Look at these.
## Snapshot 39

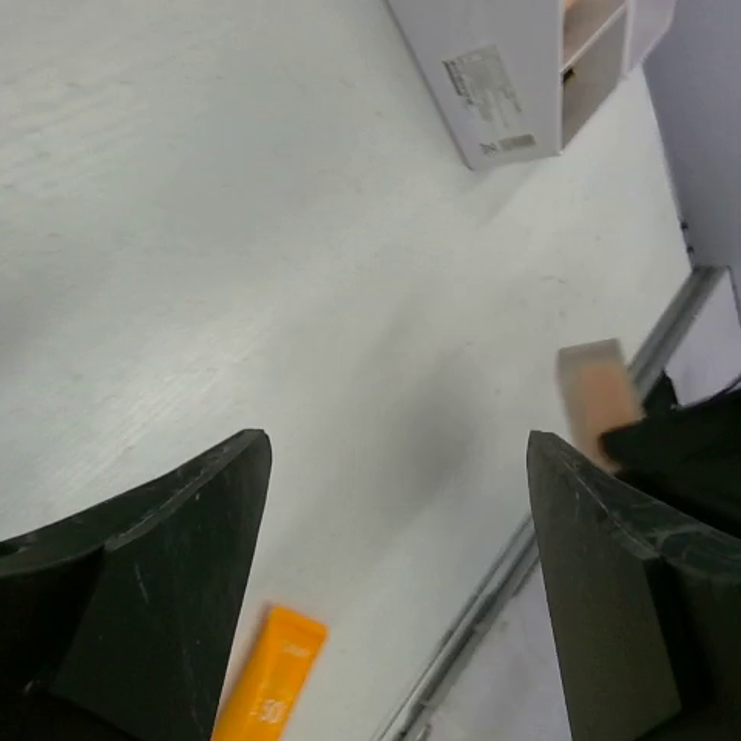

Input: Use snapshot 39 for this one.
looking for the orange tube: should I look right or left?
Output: left
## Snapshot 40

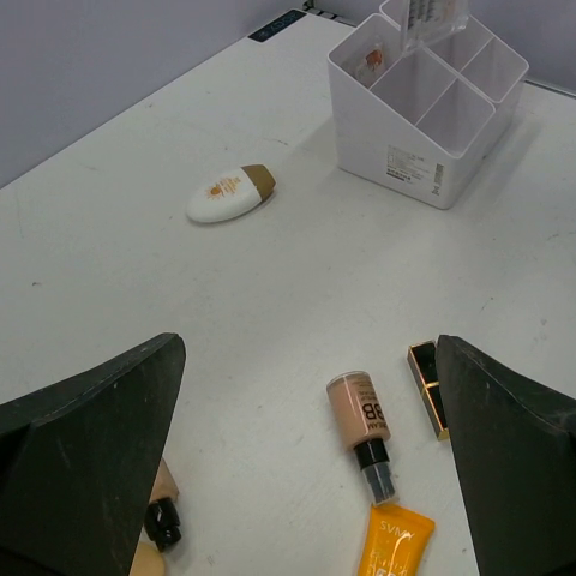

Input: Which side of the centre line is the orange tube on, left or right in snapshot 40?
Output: right
